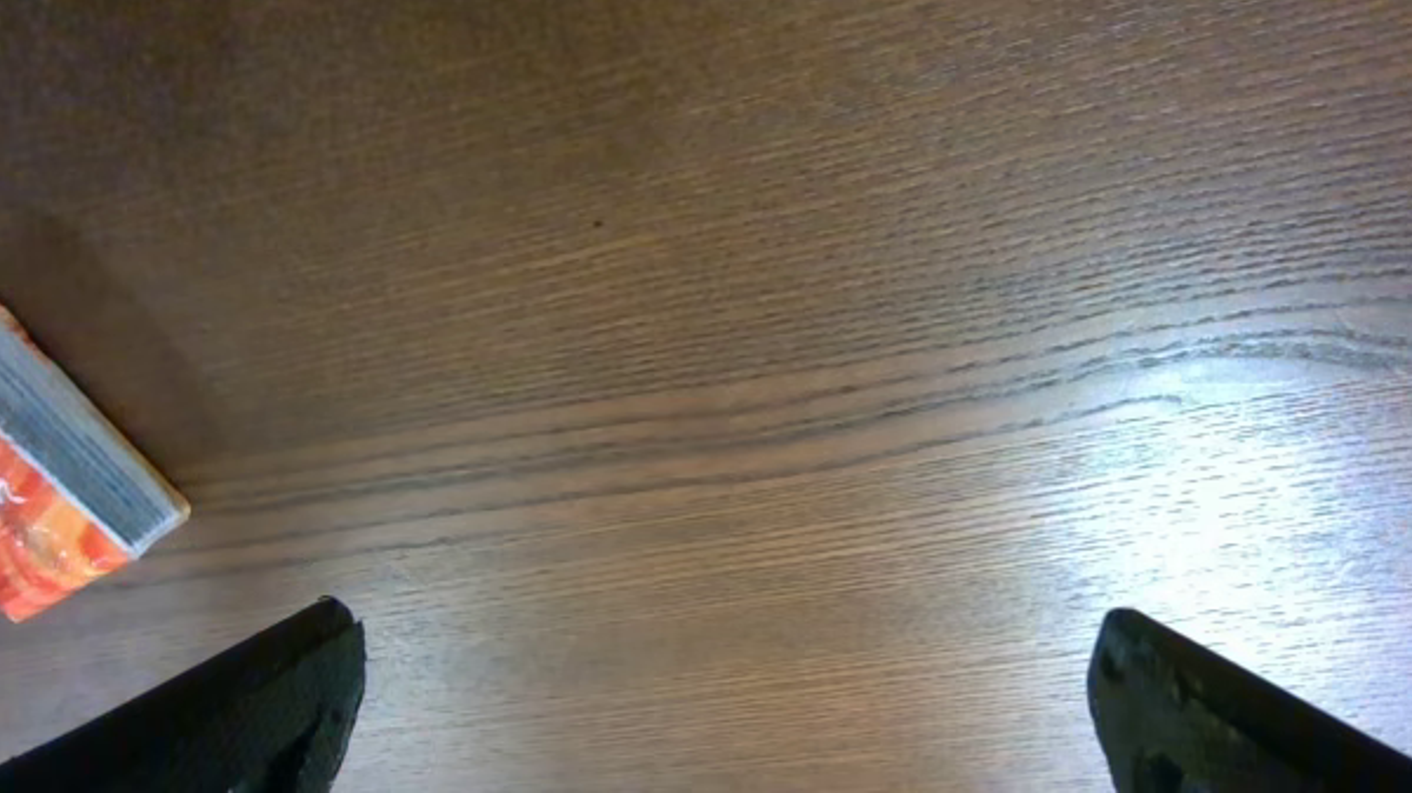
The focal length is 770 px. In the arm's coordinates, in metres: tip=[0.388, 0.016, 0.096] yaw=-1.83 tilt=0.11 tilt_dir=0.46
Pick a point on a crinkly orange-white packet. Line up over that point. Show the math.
Crinkly orange-white packet: at (78, 507)
Where the gripper would land: (754, 367)
Offset right in the image ≈ -0.170 m
Offset up in the image ≈ -0.034 m
Image right, in the arm's axes = (cos(yaw), sin(yaw)) = (cos(-1.83), sin(-1.83)) = (-0.256, -0.967)
Image up, in the arm's axes = (-sin(yaw), cos(yaw)) = (0.967, -0.256)
Move = offset right · image right + offset up · image up = -0.170 · (-0.256, -0.967) + (-0.034) · (0.967, -0.256) = (0.011, 0.173) m
Target = tip + move = (0.388, 0.016) + (0.011, 0.173) = (0.399, 0.189) m
Distance to move = √(0.011² + 0.173²) = 0.173 m
Lined up before moving (within 0.02 m)? 0.173 ≥ 0.02, so no
